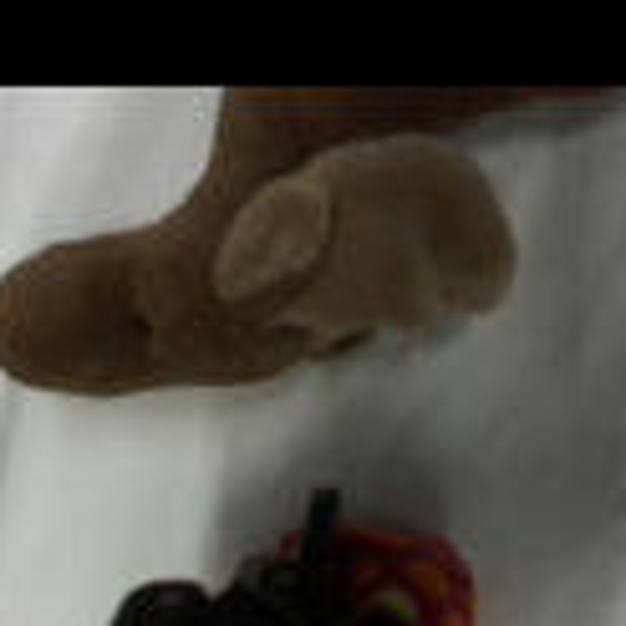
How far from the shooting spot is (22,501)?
0.596ft

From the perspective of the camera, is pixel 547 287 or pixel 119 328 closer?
pixel 119 328

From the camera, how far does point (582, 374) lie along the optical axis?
0.171 metres

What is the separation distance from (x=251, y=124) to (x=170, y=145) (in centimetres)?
5.3

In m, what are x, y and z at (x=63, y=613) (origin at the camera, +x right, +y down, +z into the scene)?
(-0.072, 0.087, 0.178)

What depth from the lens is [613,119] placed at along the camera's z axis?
17.6 cm

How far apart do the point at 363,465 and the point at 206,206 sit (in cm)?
8.3

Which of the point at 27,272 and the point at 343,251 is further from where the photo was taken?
the point at 27,272

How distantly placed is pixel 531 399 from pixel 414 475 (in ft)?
0.134

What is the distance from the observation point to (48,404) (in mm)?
183

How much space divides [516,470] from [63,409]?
0.429 feet

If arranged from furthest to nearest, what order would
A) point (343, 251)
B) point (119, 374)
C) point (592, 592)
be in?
point (592, 592) → point (119, 374) → point (343, 251)

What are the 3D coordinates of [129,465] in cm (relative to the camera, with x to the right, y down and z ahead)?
(-5.2, 4.4, 18.0)

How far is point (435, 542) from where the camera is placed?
0.157 meters

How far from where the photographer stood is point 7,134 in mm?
189

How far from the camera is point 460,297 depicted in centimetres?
13.2

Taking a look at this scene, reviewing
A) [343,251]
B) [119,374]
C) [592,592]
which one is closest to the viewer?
[343,251]

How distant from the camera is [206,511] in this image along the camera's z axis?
177mm

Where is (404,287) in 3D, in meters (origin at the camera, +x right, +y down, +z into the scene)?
(0.019, -0.005, 0.127)

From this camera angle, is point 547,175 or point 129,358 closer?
point 129,358

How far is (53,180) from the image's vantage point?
187 millimetres

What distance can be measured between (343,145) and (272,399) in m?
0.075

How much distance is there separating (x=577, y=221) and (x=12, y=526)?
184 mm
